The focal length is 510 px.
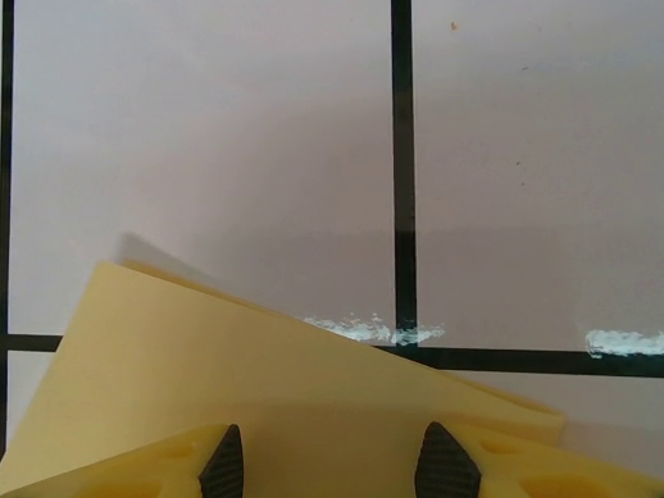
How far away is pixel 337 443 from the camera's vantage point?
0.096 m

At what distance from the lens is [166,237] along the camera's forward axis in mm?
110

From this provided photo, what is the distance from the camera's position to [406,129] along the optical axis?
0.096m

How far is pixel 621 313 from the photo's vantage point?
0.084 meters

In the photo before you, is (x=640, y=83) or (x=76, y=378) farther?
(x=76, y=378)

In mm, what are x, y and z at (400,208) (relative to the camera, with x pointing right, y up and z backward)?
(13, 8, -96)

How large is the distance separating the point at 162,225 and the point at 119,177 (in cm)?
1.6

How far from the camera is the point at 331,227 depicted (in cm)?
9.9

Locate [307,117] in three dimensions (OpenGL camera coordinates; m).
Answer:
(-0.005, 0.026, -0.102)

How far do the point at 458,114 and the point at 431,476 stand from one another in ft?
0.215

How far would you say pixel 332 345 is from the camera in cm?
9.7

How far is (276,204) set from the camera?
103 millimetres

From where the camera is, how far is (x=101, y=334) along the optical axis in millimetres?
113

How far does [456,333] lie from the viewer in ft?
0.299

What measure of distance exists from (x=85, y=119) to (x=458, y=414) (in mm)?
105

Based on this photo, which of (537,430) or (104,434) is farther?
(104,434)

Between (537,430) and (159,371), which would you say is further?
(159,371)

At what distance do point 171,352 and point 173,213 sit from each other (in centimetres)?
3.0

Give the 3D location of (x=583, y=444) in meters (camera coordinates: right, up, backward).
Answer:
(0.042, -0.033, -0.084)

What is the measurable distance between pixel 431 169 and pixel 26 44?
0.106 m

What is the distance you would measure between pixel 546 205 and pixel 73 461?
114mm
